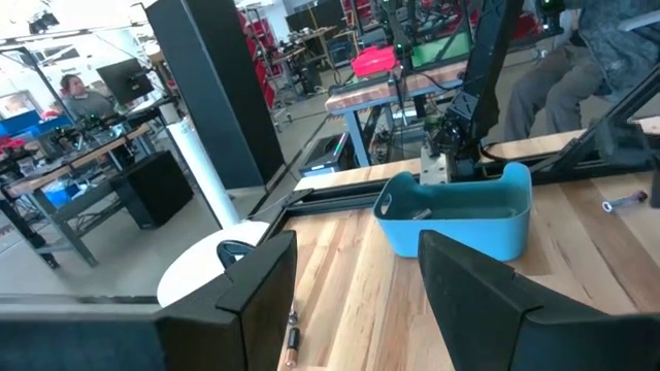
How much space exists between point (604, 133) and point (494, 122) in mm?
183

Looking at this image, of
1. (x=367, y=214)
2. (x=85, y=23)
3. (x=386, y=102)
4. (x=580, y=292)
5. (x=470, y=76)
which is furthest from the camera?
(x=85, y=23)

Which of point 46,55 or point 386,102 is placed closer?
point 386,102

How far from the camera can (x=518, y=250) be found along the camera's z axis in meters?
0.41

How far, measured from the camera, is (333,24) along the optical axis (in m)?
5.83

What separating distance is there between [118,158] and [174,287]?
310.0 centimetres

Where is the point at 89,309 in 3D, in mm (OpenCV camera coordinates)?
(-1763, 882, 2399)

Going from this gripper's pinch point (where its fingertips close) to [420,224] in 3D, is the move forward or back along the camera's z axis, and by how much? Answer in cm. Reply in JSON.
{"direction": "forward", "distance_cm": 32.1}

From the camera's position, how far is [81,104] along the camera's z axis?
3.49 m

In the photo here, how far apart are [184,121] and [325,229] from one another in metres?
2.05

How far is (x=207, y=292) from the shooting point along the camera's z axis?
0.213ft

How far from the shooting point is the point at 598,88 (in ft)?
5.19

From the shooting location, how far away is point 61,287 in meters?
2.86

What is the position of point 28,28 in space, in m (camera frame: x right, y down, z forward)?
(-3.738, -1.970, 4.081)

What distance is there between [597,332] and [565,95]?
2.01 meters

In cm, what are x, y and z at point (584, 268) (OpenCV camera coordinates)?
(29.3, 9.3, 38.5)

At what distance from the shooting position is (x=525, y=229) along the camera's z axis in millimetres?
400

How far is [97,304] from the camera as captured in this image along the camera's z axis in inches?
95.46

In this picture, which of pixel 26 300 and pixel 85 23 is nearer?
pixel 26 300

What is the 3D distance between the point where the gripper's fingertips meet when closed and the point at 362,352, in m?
0.32

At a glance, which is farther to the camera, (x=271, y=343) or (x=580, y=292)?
(x=580, y=292)

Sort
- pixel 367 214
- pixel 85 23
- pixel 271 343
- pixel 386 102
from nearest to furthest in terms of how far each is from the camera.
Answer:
pixel 271 343, pixel 367 214, pixel 386 102, pixel 85 23

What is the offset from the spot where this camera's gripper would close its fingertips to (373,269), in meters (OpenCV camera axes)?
(0.052, 0.102, 0.389)

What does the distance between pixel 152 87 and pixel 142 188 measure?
159.7 centimetres

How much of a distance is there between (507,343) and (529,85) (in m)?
2.22

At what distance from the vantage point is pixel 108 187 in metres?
3.28

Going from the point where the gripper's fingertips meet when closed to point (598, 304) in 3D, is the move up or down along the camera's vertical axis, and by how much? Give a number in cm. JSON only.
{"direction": "down", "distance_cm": 10.1}
